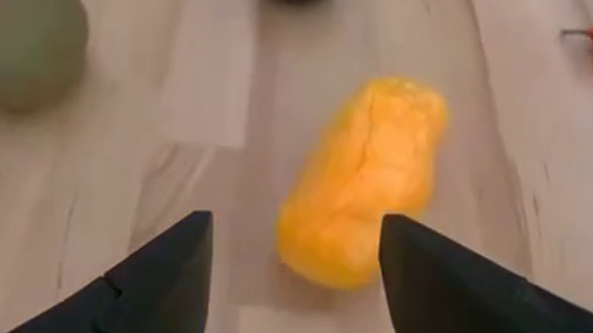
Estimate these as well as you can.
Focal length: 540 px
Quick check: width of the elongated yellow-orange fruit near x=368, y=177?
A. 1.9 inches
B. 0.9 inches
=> A
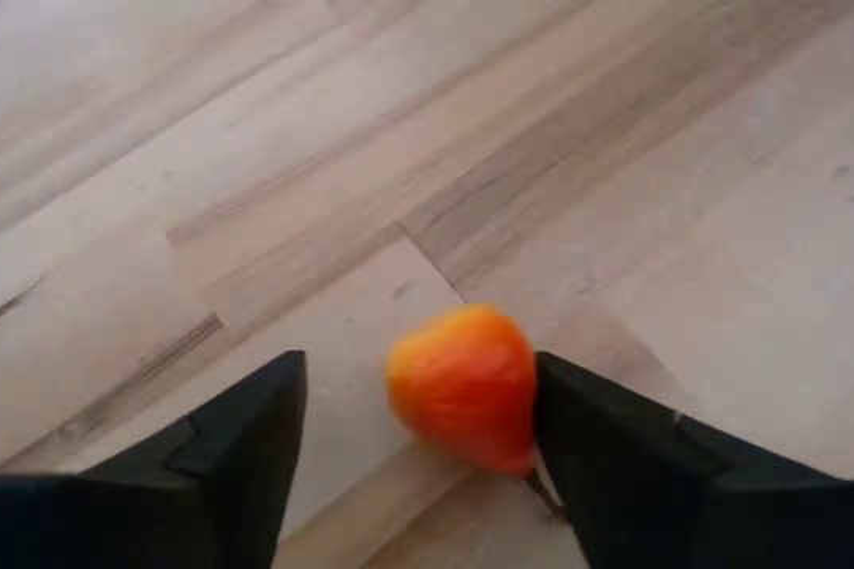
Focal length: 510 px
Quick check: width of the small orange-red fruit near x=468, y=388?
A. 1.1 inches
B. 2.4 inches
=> A
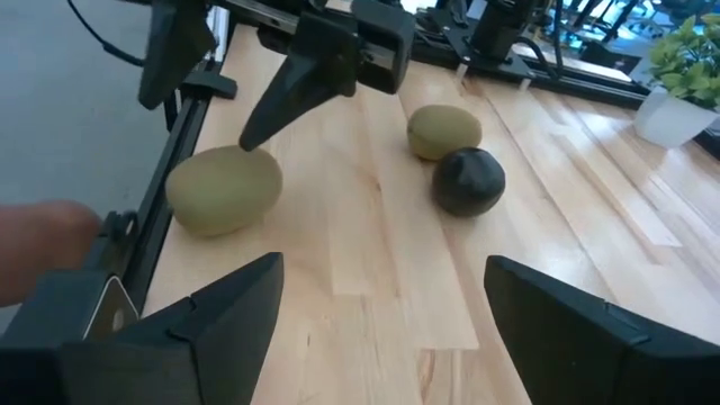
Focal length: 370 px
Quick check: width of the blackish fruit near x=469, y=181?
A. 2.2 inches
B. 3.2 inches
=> A
